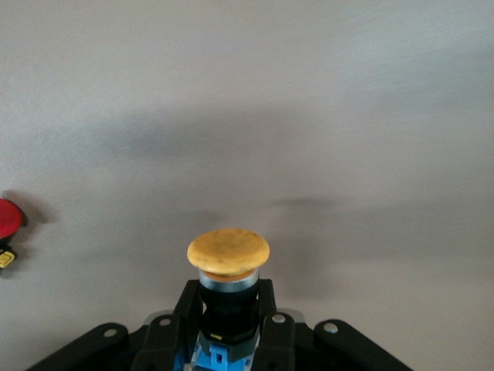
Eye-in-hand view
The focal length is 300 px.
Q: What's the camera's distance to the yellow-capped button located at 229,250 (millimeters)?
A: 133
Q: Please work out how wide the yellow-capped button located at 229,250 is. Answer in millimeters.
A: 37
